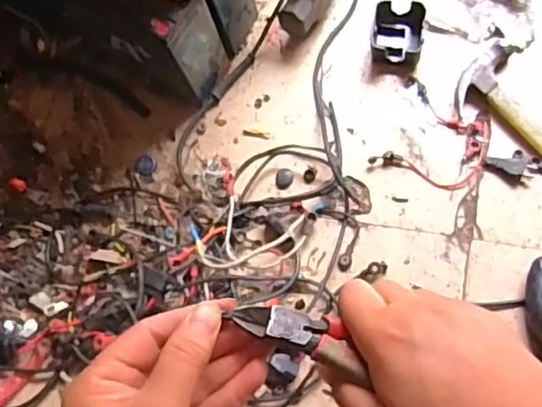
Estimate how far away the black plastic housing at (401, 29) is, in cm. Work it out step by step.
Edges: (391, 0), (391, 65)
Real span ~ 8.9 cm
Apparent span = 65 - 0 = 65 px
Focal length ~ 620 px
Distance from the camera = focal length * real span / apparent span = 620 * 8.9 / 65 = 84.9 cm
